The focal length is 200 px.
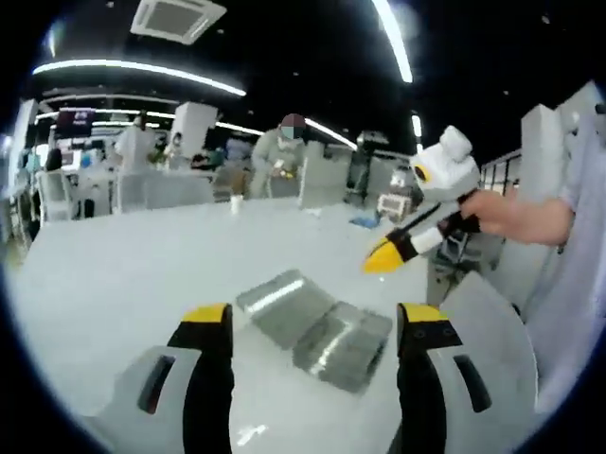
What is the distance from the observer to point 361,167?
228.6 cm

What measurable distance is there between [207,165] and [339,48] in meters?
3.085

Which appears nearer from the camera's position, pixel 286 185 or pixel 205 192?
pixel 205 192

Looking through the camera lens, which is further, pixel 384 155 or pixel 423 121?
pixel 384 155

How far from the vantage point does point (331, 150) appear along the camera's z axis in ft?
17.306

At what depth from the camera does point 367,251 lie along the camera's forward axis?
0.802m

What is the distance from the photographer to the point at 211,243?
2.082 ft

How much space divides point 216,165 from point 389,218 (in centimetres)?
336.7

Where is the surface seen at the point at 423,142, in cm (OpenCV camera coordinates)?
(315.8, -214.0, 469.2)

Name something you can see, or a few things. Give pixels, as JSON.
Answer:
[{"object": "wide white table", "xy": [123, 285]}]

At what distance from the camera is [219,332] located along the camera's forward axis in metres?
0.075

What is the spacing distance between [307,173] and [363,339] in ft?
3.742

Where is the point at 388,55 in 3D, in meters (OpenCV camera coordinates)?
(1.074, -2.255, 1.922)

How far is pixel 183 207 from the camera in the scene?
99.5 cm

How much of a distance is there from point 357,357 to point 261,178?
1.674 metres

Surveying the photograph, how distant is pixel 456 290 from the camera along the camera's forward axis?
32.8cm

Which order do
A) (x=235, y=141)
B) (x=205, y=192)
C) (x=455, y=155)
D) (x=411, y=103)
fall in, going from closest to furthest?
(x=455, y=155), (x=205, y=192), (x=411, y=103), (x=235, y=141)

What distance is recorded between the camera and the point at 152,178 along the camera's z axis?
0.813 m
